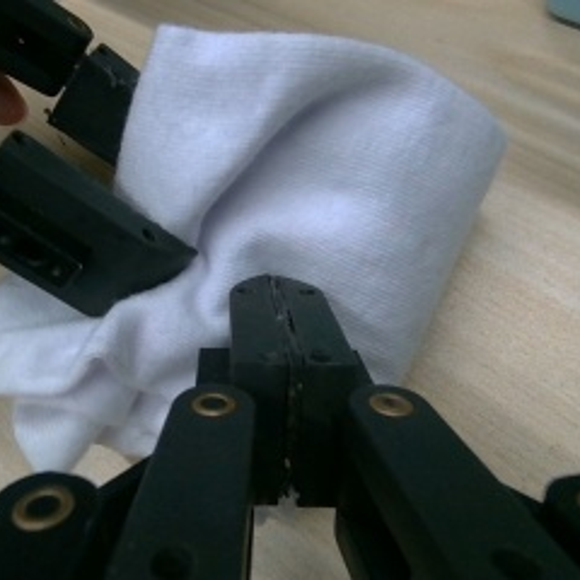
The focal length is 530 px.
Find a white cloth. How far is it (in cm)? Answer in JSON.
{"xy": [300, 148], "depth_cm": 8.8}
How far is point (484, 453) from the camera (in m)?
0.107
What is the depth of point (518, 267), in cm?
12.0
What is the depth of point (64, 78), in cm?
13.5
